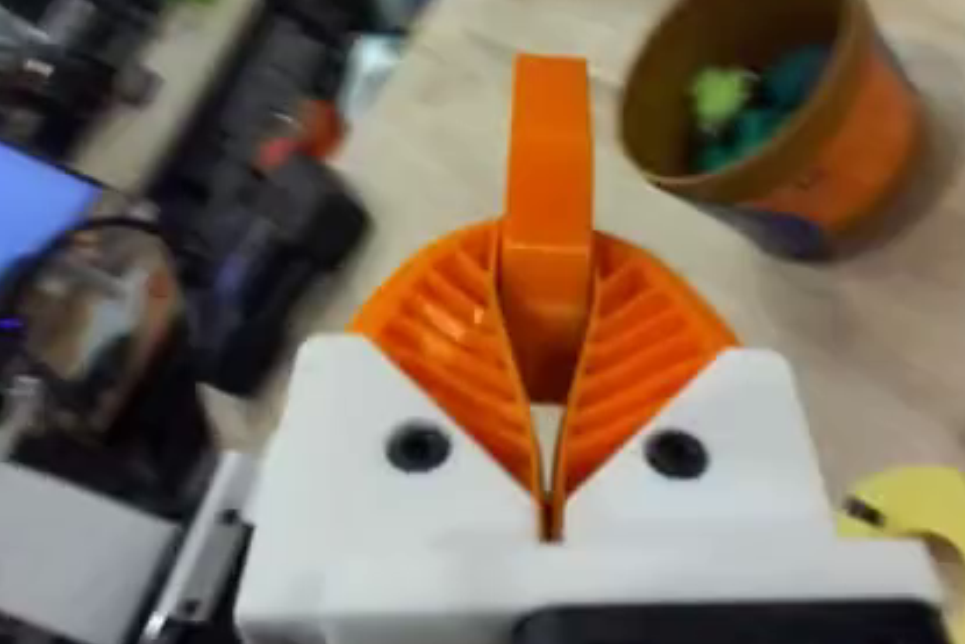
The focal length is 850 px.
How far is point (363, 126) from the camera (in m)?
1.00
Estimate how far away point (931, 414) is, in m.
0.38
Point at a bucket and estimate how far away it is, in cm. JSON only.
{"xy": [803, 191], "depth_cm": 39.7}
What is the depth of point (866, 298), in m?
0.43
